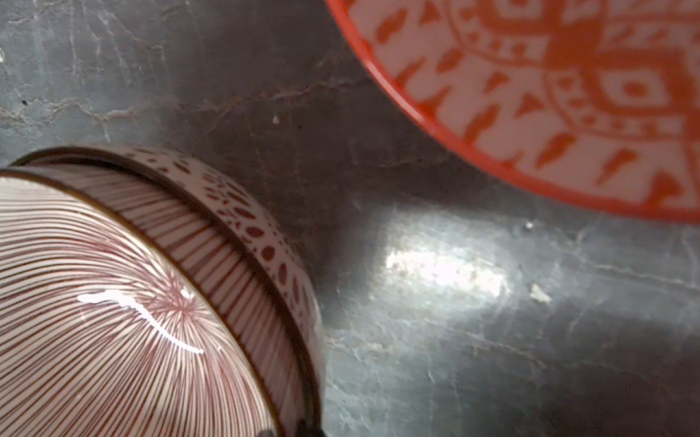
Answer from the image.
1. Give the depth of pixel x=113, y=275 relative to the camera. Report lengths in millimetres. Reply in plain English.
It's 137 millimeters away.
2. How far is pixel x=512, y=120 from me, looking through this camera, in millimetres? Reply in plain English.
80 millimeters or so.
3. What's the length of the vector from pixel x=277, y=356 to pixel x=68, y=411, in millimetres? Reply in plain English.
Straight line: 95 millimeters.
